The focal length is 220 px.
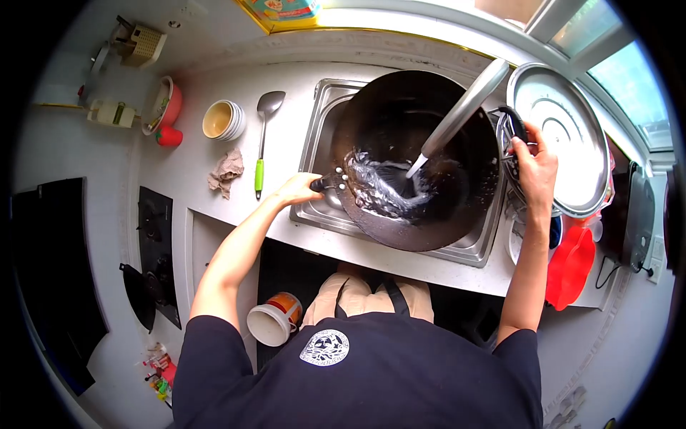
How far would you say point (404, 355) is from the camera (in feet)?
0.74

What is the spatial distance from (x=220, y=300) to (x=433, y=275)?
515 mm

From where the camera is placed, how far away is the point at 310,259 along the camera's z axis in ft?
5.58

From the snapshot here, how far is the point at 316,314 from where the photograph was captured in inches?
19.89

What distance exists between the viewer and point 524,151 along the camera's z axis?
218mm

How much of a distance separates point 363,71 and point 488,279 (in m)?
0.70

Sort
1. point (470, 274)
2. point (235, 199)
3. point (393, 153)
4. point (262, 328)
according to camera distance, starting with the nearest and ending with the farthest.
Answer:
point (393, 153)
point (470, 274)
point (235, 199)
point (262, 328)

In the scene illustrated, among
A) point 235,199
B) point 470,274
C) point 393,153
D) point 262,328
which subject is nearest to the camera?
point 393,153

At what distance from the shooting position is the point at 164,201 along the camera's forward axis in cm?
74.5

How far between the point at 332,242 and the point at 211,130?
50.7cm

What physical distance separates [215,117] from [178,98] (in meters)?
0.33

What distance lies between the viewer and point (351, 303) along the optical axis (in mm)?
475

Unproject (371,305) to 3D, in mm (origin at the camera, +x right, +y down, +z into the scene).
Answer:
(57, 194, 467)

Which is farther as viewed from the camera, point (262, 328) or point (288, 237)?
point (262, 328)

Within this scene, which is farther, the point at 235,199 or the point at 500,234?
the point at 235,199

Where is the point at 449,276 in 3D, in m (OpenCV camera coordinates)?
(0.284, 0.160, 0.548)

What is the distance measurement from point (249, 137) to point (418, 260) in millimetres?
628

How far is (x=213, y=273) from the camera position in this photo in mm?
297

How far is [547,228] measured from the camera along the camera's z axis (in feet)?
0.68

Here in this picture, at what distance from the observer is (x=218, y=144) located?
2.082 ft

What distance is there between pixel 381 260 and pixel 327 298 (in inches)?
7.07

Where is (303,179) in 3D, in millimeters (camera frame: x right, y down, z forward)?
(-96, -87, 477)

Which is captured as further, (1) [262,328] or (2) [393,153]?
(1) [262,328]
